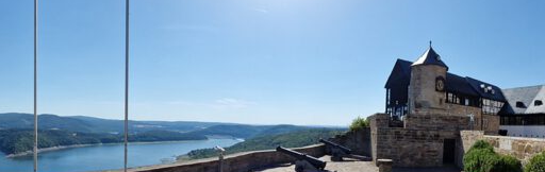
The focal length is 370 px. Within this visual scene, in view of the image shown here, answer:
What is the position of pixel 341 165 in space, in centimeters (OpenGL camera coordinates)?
(241, -299, -1431)

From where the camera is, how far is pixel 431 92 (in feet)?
91.9

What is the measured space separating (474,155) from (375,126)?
18.5ft

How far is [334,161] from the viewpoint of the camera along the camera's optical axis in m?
15.4

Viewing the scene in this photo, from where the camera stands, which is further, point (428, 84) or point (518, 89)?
point (518, 89)

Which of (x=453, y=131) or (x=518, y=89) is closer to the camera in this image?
(x=453, y=131)

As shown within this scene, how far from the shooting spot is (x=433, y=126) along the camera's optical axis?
1519 centimetres

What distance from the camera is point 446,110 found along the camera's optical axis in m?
30.2

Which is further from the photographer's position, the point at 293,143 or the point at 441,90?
the point at 293,143

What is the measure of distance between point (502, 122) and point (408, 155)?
34547mm

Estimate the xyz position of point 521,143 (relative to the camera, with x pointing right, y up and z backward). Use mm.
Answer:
(5549, -1359, -9392)

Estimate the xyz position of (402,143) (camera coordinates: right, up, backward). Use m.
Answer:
(4.68, -2.20, -14.65)

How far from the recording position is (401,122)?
1918cm

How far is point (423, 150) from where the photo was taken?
14.7 metres

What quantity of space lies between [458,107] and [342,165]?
922 inches

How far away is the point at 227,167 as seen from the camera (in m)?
10.1

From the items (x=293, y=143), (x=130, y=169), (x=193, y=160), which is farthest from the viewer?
(x=293, y=143)

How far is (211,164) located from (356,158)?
363 inches

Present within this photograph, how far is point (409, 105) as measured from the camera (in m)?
29.8

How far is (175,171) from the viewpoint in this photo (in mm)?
8117

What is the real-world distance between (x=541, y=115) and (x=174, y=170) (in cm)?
4067

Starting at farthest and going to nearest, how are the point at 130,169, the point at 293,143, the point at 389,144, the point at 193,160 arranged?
the point at 293,143 → the point at 389,144 → the point at 193,160 → the point at 130,169

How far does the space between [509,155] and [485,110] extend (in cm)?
3608
